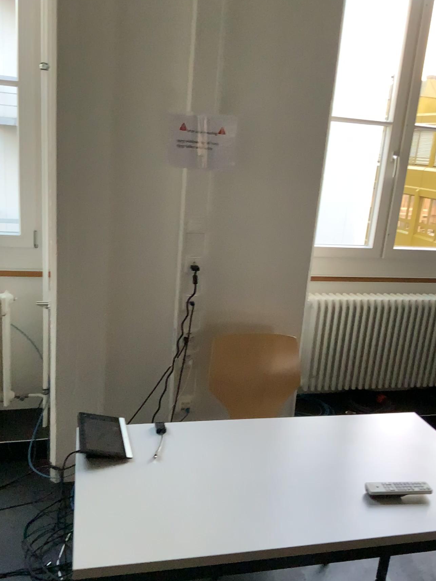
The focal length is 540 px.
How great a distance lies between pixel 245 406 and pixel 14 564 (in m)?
1.08

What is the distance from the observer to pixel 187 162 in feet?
7.60

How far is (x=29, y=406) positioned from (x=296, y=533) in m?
2.04

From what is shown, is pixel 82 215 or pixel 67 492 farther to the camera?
pixel 67 492

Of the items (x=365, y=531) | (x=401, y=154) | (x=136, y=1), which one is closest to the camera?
(x=365, y=531)

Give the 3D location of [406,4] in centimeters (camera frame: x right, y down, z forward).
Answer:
(104, -158, 297)

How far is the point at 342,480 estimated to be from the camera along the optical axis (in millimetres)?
1518

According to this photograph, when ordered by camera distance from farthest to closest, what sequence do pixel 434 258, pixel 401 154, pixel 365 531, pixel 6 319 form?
pixel 434 258 > pixel 401 154 > pixel 6 319 > pixel 365 531

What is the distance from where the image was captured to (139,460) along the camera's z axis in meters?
1.54

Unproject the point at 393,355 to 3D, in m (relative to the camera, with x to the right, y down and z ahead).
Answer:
(1.10, 0.41, 3.38)

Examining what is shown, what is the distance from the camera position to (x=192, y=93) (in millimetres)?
2255

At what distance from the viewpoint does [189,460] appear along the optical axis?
156 cm

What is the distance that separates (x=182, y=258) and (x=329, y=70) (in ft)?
3.48

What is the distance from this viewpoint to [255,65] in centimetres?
232

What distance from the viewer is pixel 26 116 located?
8.64ft

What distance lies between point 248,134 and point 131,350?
1.12 metres

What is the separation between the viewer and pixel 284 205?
2.52 meters

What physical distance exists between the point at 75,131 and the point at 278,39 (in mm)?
948

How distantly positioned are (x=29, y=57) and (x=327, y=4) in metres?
1.37

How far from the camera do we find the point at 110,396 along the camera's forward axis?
2576 mm

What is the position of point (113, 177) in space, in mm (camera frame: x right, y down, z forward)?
(-442, -479, 2296)

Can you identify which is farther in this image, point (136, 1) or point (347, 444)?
point (136, 1)

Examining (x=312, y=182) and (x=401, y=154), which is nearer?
(x=312, y=182)
